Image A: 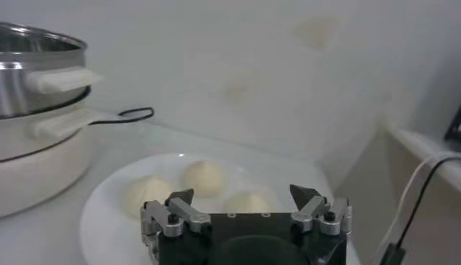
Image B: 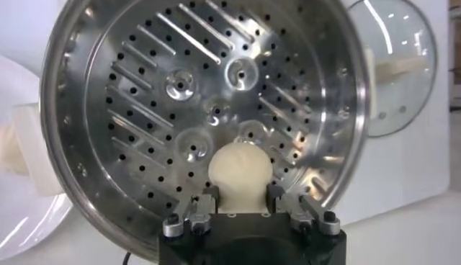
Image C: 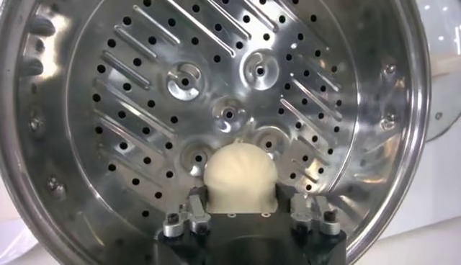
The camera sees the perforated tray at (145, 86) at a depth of twenty-one centimetres.
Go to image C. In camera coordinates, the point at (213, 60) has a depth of twenty-two centimetres.
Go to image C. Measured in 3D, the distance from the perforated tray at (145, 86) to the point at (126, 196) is ten centimetres.
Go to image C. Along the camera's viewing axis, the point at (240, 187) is twenty-two centimetres out.
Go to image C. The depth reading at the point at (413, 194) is forty-eight centimetres.
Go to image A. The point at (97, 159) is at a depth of forty-nine centimetres.
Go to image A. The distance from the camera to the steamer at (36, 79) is twenty-seven centimetres.
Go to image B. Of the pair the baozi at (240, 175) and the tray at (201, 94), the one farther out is the tray.
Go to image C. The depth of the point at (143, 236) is twenty-three centimetres.
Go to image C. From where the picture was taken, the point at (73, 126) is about twenty centimetres away.
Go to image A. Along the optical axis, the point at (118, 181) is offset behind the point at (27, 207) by eight centimetres.
